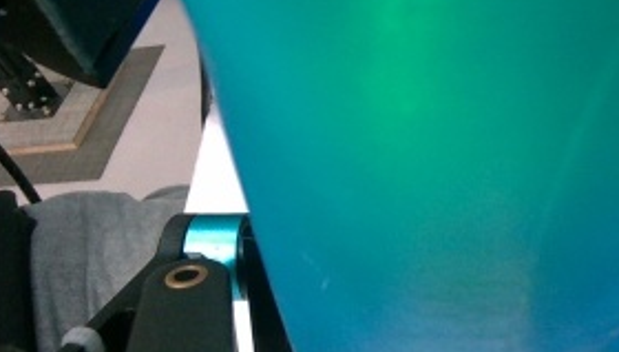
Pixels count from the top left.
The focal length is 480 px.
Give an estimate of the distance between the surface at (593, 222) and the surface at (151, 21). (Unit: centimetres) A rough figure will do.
Around 219 centimetres, point to point.
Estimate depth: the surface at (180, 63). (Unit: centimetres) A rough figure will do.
Approximately 177 centimetres.
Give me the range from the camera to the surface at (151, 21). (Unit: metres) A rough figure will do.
The surface at (151, 21) sits about 2.03 metres away.
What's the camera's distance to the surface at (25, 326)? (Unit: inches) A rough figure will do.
Roughly 13 inches from the viewpoint.
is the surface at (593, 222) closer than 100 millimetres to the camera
Yes.
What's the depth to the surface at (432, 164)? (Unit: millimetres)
The depth is 43 millimetres.
